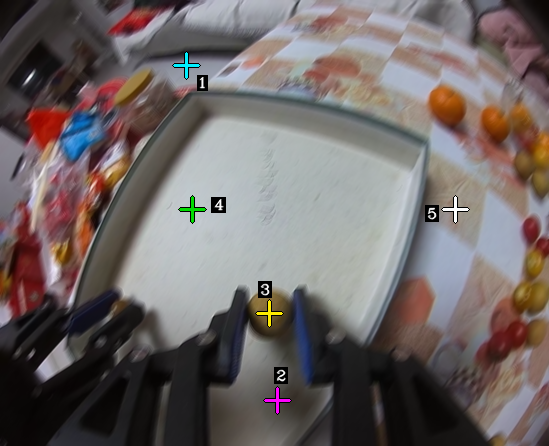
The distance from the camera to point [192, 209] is 17 centimeters.
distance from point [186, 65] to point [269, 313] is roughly 192 centimeters
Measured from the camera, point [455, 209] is 13 centimeters away.
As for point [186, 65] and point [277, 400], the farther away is point [186, 65].
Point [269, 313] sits 10 centimeters from the camera.
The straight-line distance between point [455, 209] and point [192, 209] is 21 centimeters.
